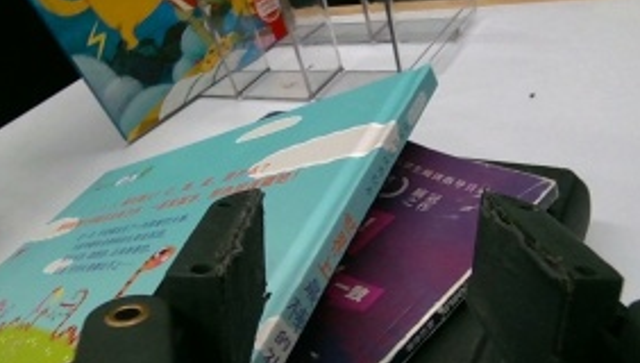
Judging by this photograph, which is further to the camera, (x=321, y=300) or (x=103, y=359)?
(x=321, y=300)

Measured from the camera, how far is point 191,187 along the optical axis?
0.234 m

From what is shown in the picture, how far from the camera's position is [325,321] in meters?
0.155

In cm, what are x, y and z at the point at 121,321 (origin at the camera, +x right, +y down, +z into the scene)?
(-2.9, 2.0, 7.0)

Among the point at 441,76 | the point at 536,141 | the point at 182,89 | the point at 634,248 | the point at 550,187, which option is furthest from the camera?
the point at 182,89

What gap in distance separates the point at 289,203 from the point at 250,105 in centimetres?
26.2

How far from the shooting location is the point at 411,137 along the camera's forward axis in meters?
0.309

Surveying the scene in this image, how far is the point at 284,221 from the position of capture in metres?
0.158

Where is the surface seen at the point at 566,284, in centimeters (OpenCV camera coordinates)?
(3.5, 1.5, 6.8)

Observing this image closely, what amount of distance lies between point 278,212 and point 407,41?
302 mm

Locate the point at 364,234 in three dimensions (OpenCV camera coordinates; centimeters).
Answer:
(1.6, 2.0, 18.2)

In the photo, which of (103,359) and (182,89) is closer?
(103,359)

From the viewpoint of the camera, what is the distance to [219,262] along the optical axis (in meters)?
0.076

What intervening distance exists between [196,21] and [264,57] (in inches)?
2.74

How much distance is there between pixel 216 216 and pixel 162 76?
37.2 centimetres

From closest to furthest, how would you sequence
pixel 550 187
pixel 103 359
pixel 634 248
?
pixel 103 359 → pixel 550 187 → pixel 634 248

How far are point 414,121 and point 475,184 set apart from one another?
34mm

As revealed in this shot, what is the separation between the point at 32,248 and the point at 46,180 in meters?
0.136

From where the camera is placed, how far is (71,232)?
10.95 inches

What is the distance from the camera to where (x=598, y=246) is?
204mm

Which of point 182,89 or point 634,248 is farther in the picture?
point 182,89

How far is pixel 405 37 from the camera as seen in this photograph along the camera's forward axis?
0.431 m

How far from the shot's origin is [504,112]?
0.302m
